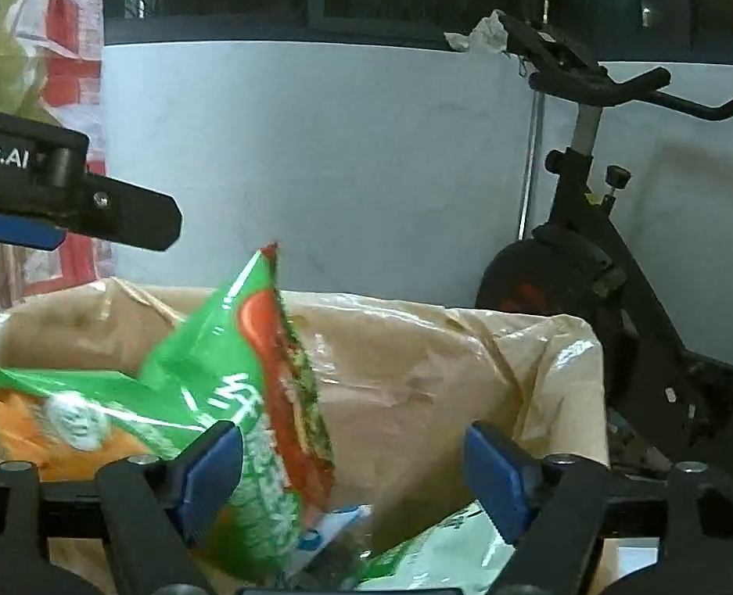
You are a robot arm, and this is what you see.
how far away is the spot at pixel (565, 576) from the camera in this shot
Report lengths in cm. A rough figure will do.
6 centimetres from the camera.
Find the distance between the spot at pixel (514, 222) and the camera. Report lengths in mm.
It's about 1573 millimetres away.
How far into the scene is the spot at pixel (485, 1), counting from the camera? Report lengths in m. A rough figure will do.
1.50 metres from the camera.
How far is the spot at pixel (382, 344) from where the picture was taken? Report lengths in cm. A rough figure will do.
It's 30 centimetres away.
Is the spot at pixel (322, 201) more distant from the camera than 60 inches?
nope
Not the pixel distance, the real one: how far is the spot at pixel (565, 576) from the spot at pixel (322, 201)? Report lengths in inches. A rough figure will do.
About 50 inches apart.
